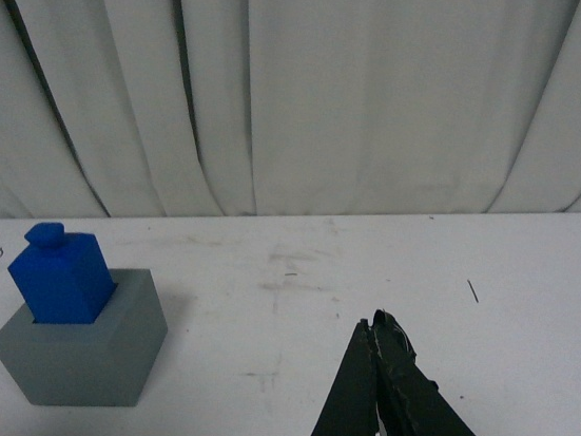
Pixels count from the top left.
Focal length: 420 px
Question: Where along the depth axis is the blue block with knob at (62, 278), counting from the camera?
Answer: The distance from the camera to the blue block with knob at (62, 278) comes out to 12.0 inches.

